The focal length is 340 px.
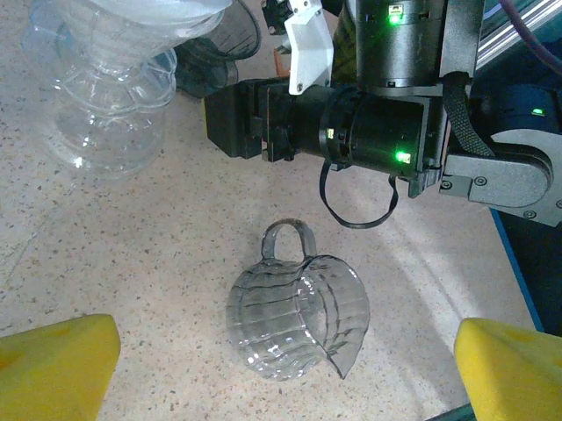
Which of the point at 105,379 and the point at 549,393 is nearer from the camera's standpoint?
the point at 549,393

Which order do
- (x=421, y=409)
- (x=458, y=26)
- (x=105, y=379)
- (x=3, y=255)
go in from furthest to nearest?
(x=421, y=409) → (x=3, y=255) → (x=458, y=26) → (x=105, y=379)

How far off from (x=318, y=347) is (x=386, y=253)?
274 millimetres

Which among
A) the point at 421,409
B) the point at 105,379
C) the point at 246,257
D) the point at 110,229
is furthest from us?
the point at 421,409

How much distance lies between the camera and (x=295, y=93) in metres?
0.260

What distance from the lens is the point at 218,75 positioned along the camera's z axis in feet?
1.257

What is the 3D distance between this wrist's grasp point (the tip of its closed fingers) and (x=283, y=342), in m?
0.174

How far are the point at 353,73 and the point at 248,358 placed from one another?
0.295m

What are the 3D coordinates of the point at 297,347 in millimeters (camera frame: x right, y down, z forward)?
(12, 100, 246)

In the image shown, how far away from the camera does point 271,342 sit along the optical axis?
0.264m

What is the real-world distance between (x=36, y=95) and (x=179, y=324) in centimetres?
23.3

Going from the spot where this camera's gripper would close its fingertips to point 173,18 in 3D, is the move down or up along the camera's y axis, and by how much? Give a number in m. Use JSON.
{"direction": "up", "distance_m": 0.127}

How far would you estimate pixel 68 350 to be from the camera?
74 millimetres

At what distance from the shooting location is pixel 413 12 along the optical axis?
0.176m

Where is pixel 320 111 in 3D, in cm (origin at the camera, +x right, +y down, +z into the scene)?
(2.9, -7.2, 25.0)

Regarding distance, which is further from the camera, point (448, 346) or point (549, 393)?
point (448, 346)

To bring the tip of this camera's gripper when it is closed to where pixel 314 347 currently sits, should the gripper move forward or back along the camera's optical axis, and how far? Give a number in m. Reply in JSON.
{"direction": "forward", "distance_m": 0.145}

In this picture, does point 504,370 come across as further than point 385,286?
No

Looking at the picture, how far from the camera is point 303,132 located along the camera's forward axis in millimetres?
262

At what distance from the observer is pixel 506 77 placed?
0.802 metres

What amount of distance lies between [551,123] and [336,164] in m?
0.133

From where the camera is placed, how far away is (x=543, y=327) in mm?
686

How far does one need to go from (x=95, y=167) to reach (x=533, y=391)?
0.320 m

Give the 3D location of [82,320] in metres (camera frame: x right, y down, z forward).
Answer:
(-0.050, 0.028, 0.084)

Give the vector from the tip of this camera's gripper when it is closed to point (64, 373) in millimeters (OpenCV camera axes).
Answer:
(-48, 1, -20)

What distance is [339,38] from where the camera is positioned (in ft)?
1.121

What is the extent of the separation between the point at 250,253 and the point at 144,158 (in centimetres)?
14.0
